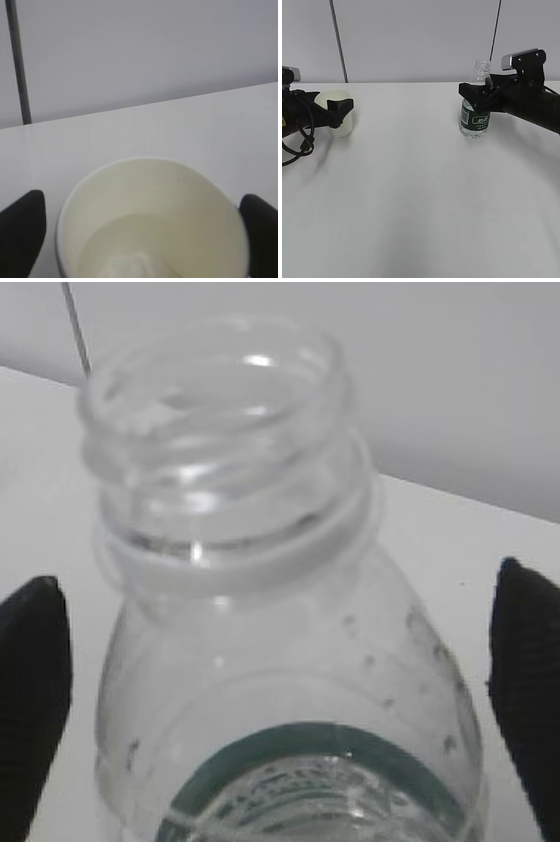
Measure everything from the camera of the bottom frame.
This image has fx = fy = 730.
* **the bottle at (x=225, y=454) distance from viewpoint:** 39.5 cm
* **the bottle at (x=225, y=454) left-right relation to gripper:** left
